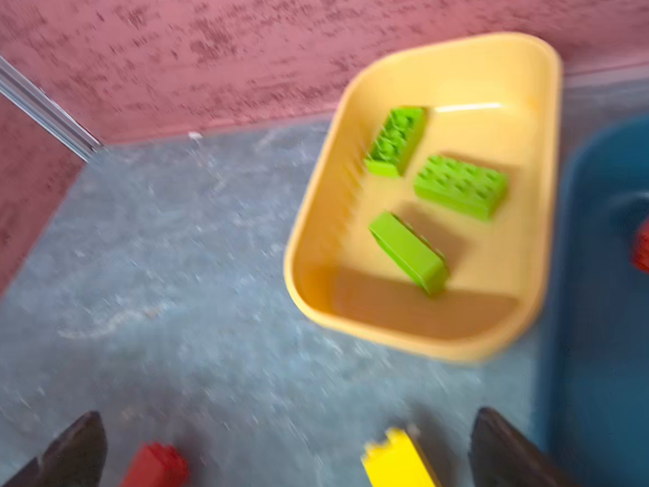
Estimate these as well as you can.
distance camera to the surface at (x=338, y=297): 12.8 inches
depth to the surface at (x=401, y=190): 13.9 inches
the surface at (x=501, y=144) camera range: 13.2 inches
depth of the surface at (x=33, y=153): 25.0 inches
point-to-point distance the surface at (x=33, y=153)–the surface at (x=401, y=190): 26.8 inches
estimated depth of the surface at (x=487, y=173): 11.9 inches
